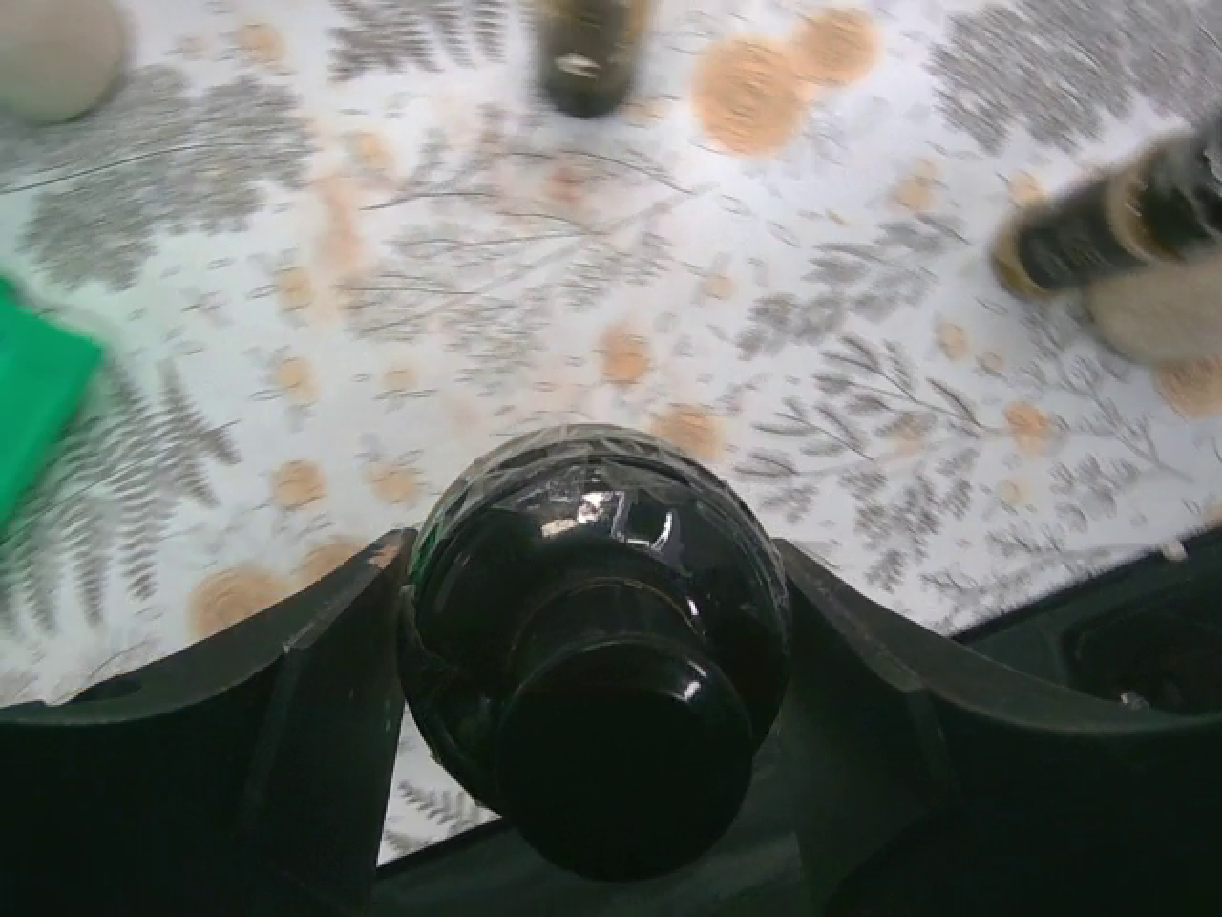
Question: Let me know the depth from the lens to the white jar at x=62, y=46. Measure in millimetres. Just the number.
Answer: 258

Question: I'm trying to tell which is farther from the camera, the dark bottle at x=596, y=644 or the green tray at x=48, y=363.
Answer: green tray

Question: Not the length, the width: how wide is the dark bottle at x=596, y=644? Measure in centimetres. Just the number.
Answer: 5.8

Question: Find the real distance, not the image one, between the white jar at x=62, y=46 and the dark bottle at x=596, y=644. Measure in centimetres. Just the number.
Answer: 30.5

